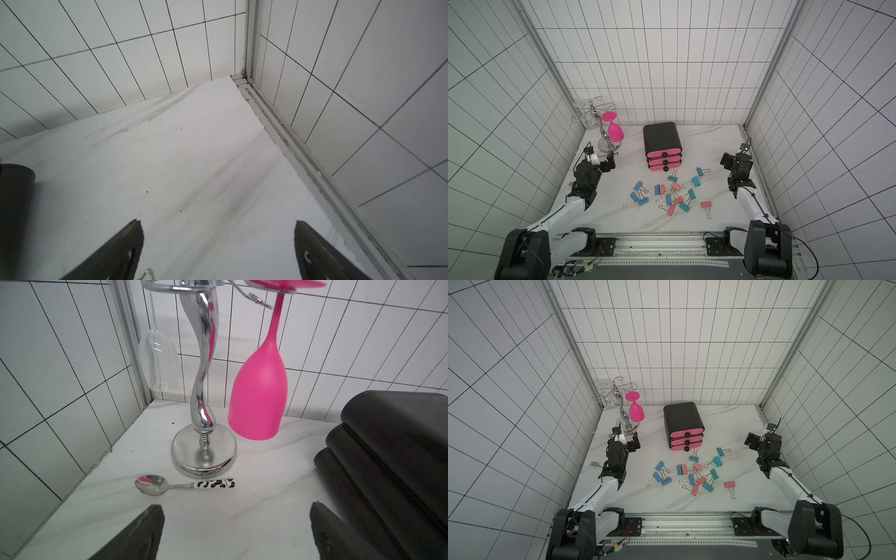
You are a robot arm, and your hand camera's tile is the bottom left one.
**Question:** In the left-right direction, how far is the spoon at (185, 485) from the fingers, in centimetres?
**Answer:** Best guess: 8.4 centimetres to the left.

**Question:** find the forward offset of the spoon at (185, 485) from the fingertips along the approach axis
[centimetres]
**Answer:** Approx. 15.0 centimetres.

